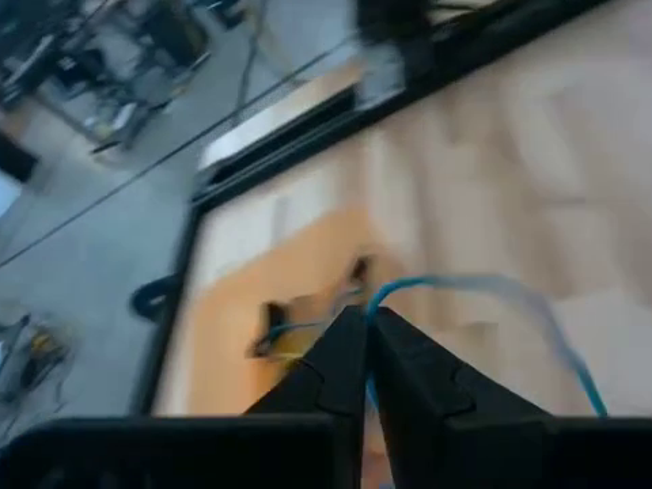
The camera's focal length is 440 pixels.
Distance from camera: which is greater, the surface at (439,330) or the surface at (226,82)?
Answer: surface at (226,82)
Distance from camera: which is greater, the surface at (414,139) or the surface at (510,262)?
Answer: surface at (414,139)
Distance from camera: which is greater, the surface at (633,185) or the surface at (211,246)?
Answer: surface at (211,246)
Estimate the camera's range to the surface at (425,26). Give it in centimetres. Leave out the unit.
Answer: 44.9
